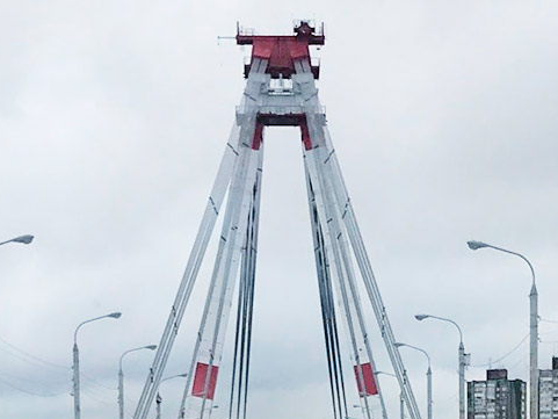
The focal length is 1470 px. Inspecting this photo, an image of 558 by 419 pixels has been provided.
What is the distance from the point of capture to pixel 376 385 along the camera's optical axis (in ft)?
249

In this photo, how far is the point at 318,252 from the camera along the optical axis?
262 feet

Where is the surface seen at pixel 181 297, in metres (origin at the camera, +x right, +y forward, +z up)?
(-5.19, 78.05, -4.69)

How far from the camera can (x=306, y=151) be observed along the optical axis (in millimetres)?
79142

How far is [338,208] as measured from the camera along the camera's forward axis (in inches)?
3002

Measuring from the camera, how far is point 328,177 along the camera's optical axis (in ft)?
252

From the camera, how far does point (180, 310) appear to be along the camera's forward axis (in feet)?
258

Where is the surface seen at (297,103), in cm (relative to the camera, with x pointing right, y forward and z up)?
(101, 7976, 571)

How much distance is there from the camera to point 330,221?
76.5 m

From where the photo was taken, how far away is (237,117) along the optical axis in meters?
78.7

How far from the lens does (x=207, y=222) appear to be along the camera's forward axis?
75.3m
